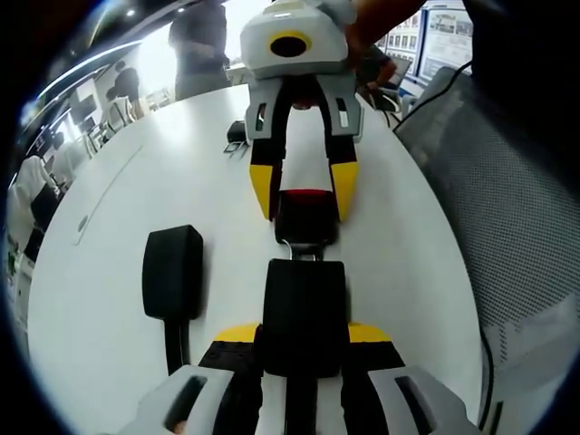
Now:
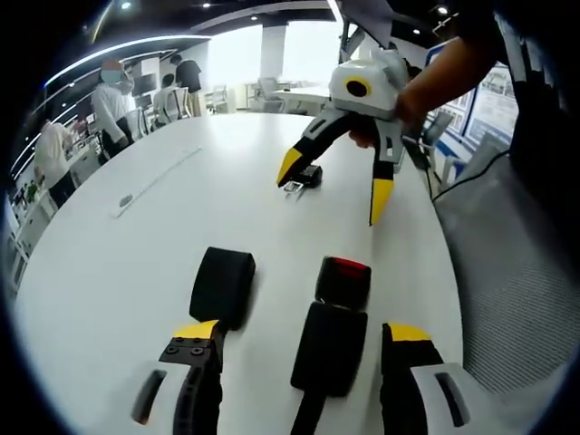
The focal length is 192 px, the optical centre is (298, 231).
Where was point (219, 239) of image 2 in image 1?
[166, 224]
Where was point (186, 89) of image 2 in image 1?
[126, 97]
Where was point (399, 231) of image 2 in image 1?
[362, 164]
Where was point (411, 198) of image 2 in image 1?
[370, 131]
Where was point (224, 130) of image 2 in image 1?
[167, 121]
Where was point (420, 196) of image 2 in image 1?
[379, 128]
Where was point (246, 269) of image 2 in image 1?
[190, 244]
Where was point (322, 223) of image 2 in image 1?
hidden
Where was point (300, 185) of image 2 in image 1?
[241, 143]
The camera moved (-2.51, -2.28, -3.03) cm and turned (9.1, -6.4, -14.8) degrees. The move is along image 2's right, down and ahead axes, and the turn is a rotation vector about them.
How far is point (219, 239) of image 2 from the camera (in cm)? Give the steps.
Same point in image 1: (166, 224)
Lens distortion: too large to triangulate
Depth by eye ≈ 22.5 cm
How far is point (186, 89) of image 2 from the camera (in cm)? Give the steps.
Same point in image 1: (126, 97)
Lens distortion: too large to triangulate
Depth by eye ≈ 200.7 cm
